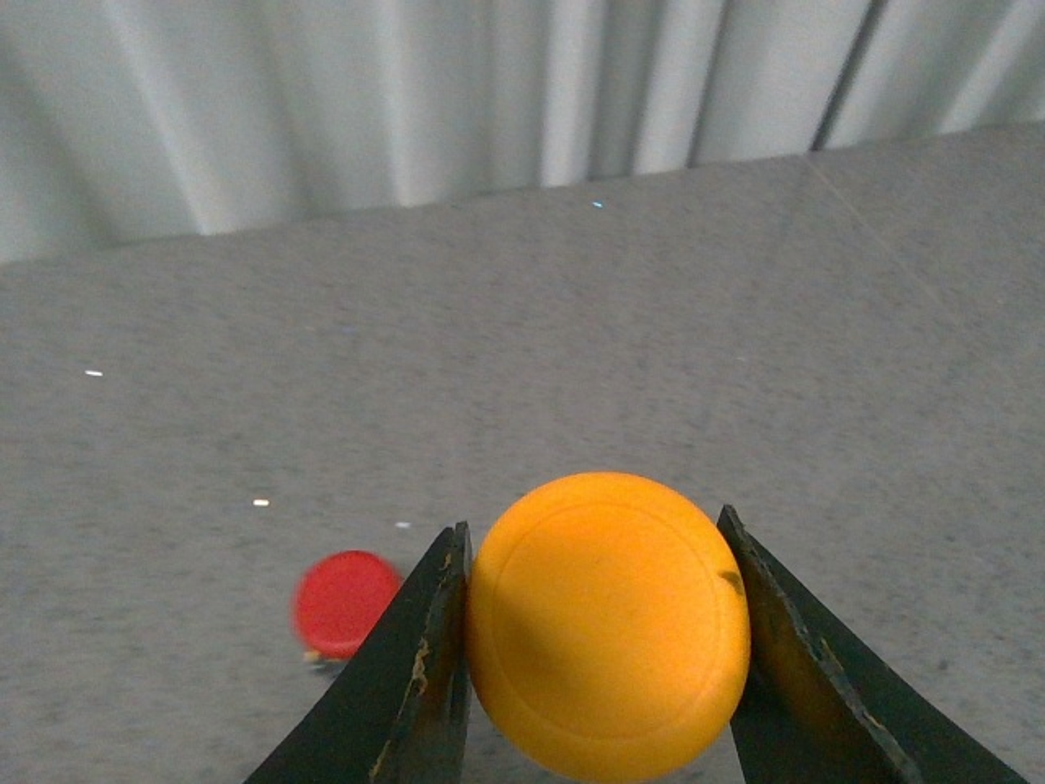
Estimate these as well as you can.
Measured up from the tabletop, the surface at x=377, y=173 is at 3.3 centimetres.
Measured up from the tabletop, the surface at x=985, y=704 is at 0.0 centimetres.
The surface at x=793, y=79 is 7.5 centimetres above the tabletop.
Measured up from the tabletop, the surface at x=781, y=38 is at 10.6 centimetres.
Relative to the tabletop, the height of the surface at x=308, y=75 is 10.5 centimetres.
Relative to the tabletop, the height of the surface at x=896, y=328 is 0.0 centimetres.
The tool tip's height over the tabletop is 20.6 centimetres.
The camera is 29.6 centimetres above the tabletop.
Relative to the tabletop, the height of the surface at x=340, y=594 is 7.4 centimetres.
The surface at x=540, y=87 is 8.3 centimetres above the tabletop.
